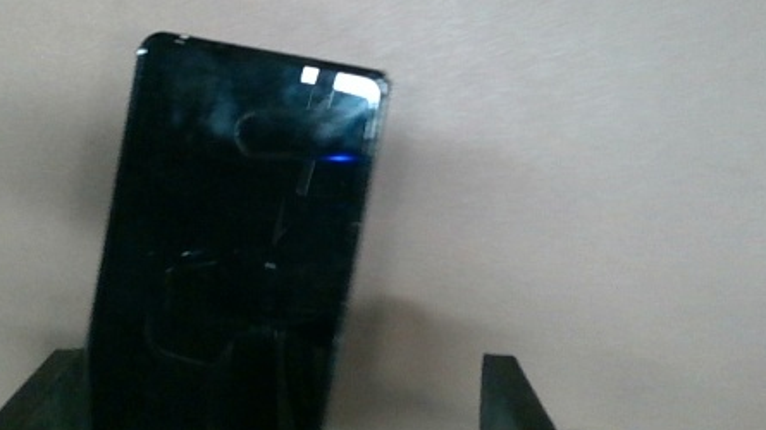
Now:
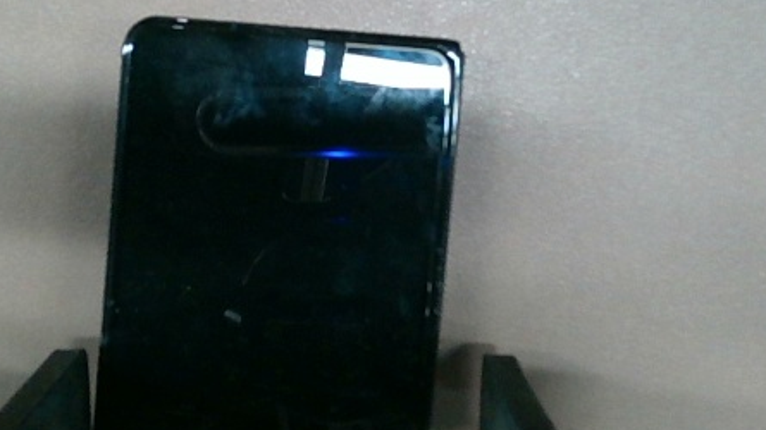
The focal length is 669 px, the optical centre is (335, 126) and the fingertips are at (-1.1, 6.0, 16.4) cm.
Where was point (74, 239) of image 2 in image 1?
[77, 217]
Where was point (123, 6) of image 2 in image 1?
[139, 20]
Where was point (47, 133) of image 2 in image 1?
[68, 121]
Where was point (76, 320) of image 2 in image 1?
[71, 284]
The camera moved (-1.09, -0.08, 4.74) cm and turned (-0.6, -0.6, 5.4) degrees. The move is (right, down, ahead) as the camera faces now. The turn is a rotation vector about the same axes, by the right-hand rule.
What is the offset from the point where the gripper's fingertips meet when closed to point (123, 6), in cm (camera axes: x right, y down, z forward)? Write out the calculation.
Match in image 1: (139, 20)
Lens distortion: small
Without the rotation = (139, 20) rotated by (0.6, 0.6, -5.4) degrees = (137, 32)
Parallax in y = 32 - 6 = 26 px
Pixels from centre = 32 - 126 = -94 px
Depth = (focal length · move down - pixels from centre · move ahead) / parallax = (669 · (-0.08) - (-94) · 4.74) / 26 = (-53.52 - (-445.56)) / 26 = 392.04 / 26 = 15.1 cm
Right of the camera = (x - centre x) · depth / focal length = (123 - 335) · 15.1 / 669 = -4.8 cm
Down from the camera = (y - centre y) · depth / focal length = (6 - 126) · 15.1 / 669 = -2.7 cm
Offset = (right, down, depth) - fingertips = (-4.8, -2.7, 15.1) - (-1.1, 6.0, 16.4) = (-3.7, -8.7, -1.3) cm
If I closed now, would that point be between the fingertips? no
